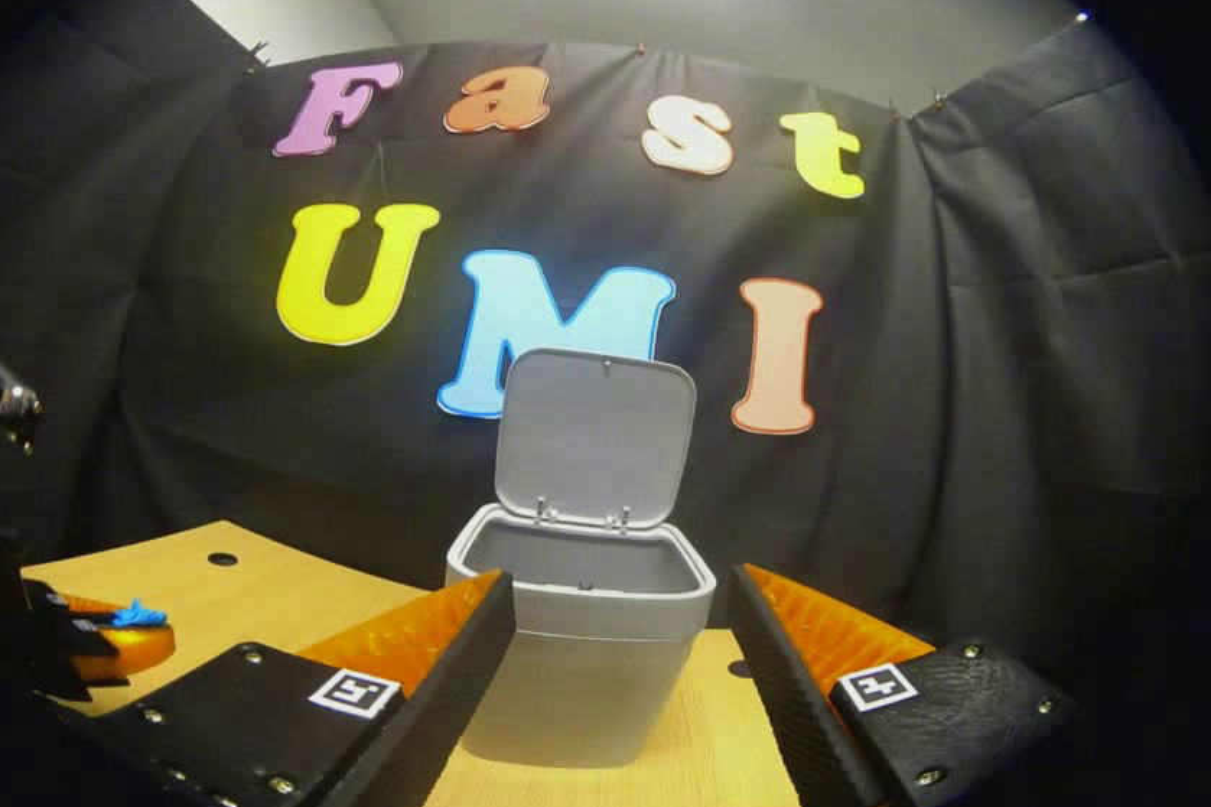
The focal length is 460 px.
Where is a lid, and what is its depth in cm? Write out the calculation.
Position in the image: (599, 407)
Edge pixels: (500, 427), (686, 451)
Apparent size = √((686 − 500)² + (451 − 427)²) = 188 px
True size ≈ 19.9 cm
Depth = focal length × true size ÷ apparent size = 460 × 19.9 ÷ 188 = 48.7 cm
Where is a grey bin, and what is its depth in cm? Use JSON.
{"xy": [612, 578], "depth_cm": 48.8}
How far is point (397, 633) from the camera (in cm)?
9.5
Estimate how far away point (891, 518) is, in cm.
75.0
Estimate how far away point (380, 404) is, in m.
0.683
